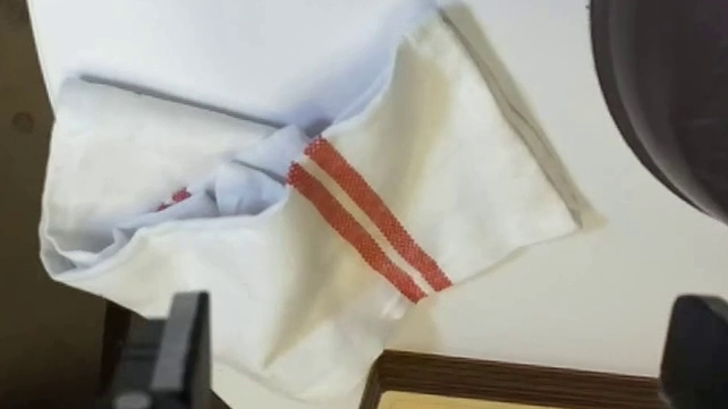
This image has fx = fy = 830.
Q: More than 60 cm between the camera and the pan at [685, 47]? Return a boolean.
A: False
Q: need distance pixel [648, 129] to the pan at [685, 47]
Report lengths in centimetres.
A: The distance is about 5 cm.
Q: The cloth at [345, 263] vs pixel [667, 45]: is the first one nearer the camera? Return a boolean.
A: False
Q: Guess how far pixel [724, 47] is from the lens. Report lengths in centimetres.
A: 28 cm from the camera.
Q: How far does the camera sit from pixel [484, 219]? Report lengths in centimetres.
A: It's 39 cm away.
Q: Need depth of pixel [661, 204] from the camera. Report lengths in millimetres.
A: Roughly 402 mm.
